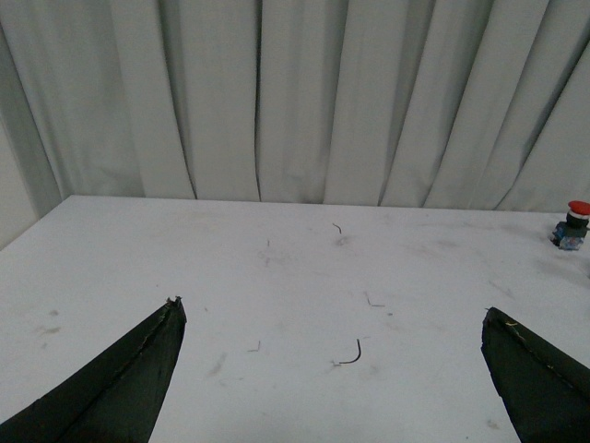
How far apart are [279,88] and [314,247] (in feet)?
0.84

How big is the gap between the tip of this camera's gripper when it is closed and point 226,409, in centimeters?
29.3

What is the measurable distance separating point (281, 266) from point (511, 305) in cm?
31.6

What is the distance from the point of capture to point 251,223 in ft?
2.09

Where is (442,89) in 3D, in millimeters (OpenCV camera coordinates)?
(228, -214, 569)

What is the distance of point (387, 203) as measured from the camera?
70.6 cm

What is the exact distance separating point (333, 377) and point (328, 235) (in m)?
0.28

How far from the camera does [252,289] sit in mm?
494

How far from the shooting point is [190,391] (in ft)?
1.17

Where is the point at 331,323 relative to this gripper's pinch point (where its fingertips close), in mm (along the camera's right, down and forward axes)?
(34, 95, 342)

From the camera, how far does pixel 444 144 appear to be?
2.061ft

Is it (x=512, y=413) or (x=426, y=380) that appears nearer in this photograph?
(x=512, y=413)

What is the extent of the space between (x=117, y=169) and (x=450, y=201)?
0.62 m

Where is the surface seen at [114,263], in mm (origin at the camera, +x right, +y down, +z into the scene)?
(-263, 53, 531)

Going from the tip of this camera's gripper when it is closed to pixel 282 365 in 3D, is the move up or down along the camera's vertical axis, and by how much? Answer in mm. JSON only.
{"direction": "down", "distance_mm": 126}

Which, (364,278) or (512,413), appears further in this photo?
(364,278)

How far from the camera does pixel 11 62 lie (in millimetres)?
541

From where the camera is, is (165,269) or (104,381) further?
(165,269)

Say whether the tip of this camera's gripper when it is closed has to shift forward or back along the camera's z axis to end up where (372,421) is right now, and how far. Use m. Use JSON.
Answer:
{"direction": "forward", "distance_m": 0.238}

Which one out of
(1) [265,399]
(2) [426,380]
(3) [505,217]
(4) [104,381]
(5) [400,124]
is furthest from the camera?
(3) [505,217]

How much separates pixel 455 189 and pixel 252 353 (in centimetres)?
48.8

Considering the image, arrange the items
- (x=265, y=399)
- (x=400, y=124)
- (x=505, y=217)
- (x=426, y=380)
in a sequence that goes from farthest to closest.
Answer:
(x=505, y=217) > (x=400, y=124) > (x=426, y=380) > (x=265, y=399)

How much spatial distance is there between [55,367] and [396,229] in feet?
1.71

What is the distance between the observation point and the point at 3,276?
1.631 feet

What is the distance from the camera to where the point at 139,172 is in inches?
26.50

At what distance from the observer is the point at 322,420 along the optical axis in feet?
1.11

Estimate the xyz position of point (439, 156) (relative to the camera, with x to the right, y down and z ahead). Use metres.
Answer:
(0.251, -0.123, 0.641)
